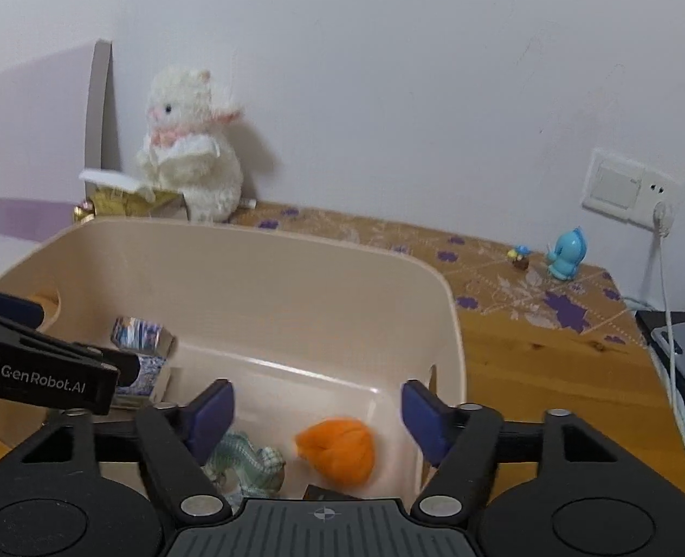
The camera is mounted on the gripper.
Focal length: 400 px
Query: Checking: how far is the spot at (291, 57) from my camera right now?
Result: About 52 centimetres
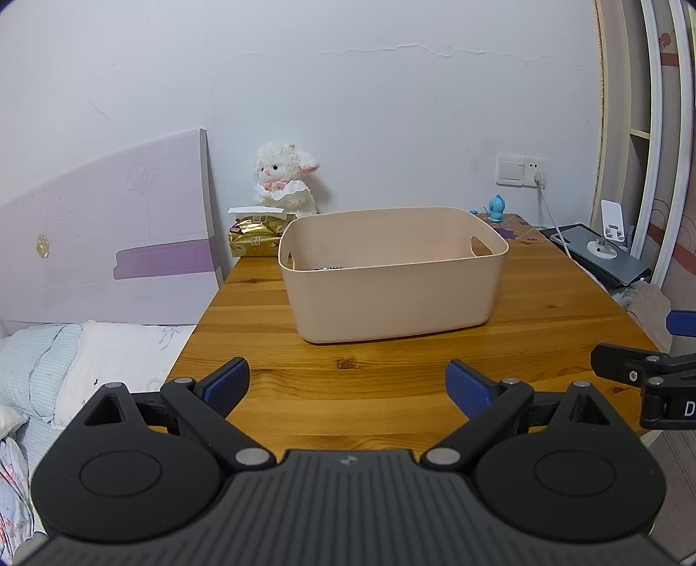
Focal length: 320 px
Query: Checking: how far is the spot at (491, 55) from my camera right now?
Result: About 64 centimetres
